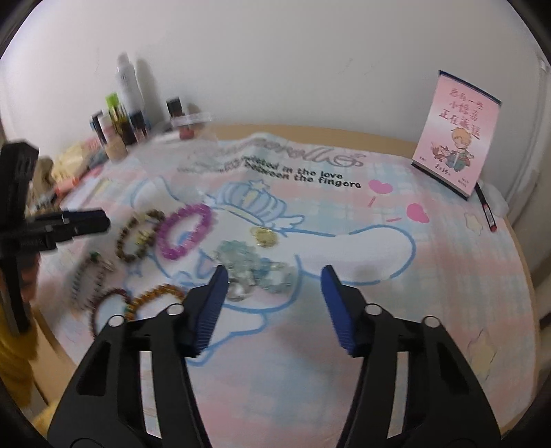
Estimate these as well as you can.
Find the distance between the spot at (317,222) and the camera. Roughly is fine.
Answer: 21 cm
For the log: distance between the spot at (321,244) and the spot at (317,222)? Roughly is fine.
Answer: 3 cm
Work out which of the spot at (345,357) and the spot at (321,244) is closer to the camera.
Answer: The spot at (345,357)
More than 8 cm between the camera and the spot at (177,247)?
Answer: Yes
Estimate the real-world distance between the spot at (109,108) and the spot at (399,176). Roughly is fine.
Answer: 62 cm
